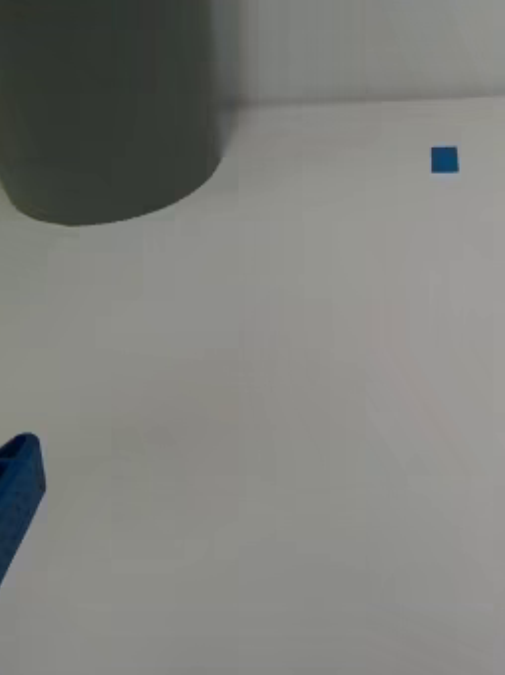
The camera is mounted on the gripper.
> How far does pixel (x=68, y=108) sit from the gray bin seen at (x=76, y=10)?
In the real scene, the gray bin seen at (x=76, y=10) and pixel (x=68, y=108) are separated by 6.1 cm, point to point.
> How far does the camera sit from the gray bin seen at (x=76, y=10)?
The gray bin seen at (x=76, y=10) lies at roughly 41.8 cm from the camera.
> Camera distance of pixel (x=191, y=570)?
Looking through the camera, pixel (x=191, y=570) is about 31.8 cm away.
> Could you check which is nearer to the camera, pixel (x=317, y=12) or pixel (x=68, y=108)?
Measured from the camera, the closer of pixel (x=317, y=12) and pixel (x=68, y=108) is pixel (x=68, y=108).
> Given pixel (x=181, y=580) and pixel (x=173, y=188), return the one closer to the camera.
Of pixel (x=173, y=188) and pixel (x=181, y=580), the one nearer the lens is pixel (x=181, y=580).
> Compared with pixel (x=336, y=345), is pixel (x=438, y=24) closer to the camera? Reply YES or NO.
NO.
> From pixel (x=181, y=580), how far is pixel (x=438, y=24)?
In the real scene, pixel (x=181, y=580) and pixel (x=438, y=24) are separated by 45.5 cm, point to point.
